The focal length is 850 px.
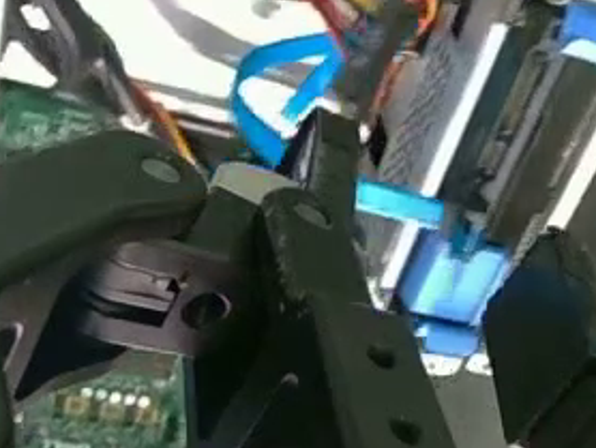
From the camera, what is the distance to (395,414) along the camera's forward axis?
3.13 inches

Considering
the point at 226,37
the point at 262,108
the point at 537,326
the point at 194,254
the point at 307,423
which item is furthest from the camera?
the point at 226,37

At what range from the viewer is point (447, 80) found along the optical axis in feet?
0.822

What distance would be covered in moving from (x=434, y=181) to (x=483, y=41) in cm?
4.2

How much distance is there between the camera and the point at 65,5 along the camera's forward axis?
236mm

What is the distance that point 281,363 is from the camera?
9.5cm

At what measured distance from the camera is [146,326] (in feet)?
0.372

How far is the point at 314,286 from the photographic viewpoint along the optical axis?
0.101 meters

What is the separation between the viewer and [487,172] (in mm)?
237

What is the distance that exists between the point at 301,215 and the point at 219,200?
0.012 meters

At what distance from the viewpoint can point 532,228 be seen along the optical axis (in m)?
0.247

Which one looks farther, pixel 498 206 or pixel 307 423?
pixel 498 206

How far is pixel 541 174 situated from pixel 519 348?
0.105 m

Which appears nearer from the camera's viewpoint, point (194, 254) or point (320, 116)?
point (194, 254)

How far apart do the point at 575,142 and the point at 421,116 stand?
0.171ft

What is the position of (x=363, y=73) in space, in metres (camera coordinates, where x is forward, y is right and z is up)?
(0.183, 0.014, 0.032)

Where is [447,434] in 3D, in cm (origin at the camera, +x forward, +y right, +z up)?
(8.0, 1.4, -2.0)

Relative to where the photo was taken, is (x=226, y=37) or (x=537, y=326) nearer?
(x=537, y=326)

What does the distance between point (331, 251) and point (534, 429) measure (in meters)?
0.046

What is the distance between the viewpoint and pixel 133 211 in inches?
3.94

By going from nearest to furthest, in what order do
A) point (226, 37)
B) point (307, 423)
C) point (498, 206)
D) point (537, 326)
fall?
point (307, 423) < point (537, 326) < point (498, 206) < point (226, 37)

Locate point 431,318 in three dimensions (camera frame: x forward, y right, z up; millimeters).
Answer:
(259, 41, -29)
